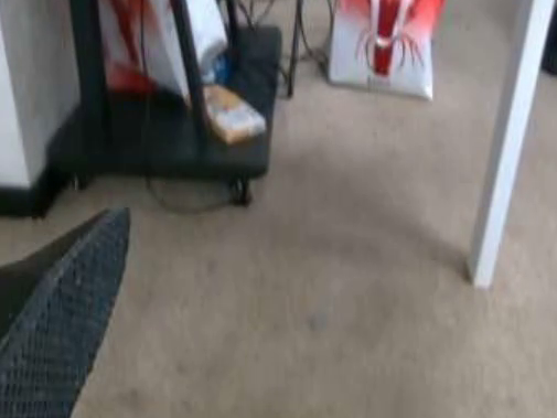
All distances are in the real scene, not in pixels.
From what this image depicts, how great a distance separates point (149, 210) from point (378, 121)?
0.603 meters

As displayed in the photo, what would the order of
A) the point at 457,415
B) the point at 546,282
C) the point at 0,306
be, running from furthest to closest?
the point at 546,282 → the point at 457,415 → the point at 0,306

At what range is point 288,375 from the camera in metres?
0.745

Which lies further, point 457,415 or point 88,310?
point 457,415

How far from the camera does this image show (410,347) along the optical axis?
2.540 ft

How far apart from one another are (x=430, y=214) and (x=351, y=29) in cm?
54.2

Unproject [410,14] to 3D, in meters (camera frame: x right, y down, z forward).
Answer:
(0.338, -0.371, 1.352)

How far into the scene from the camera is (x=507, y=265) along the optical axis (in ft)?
3.028

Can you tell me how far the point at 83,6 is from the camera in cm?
96.1

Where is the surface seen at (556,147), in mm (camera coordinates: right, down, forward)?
(664, -111, 1252)

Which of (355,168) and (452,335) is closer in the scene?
(452,335)

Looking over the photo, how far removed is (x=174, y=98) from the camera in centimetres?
117.4

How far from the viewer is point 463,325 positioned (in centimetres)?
80.9

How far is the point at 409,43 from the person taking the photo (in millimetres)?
1382

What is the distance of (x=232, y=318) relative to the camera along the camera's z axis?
0.824m

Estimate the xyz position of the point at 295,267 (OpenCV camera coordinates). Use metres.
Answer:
(0.029, 0.074, 0.912)

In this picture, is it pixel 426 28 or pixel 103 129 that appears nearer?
pixel 103 129

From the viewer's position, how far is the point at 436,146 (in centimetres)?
123.4

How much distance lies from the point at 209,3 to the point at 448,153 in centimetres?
58.3

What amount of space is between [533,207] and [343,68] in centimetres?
60.2

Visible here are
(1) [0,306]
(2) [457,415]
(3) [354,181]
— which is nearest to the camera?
(1) [0,306]

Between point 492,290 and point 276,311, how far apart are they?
14.07 inches

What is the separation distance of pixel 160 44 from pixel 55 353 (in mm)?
1022
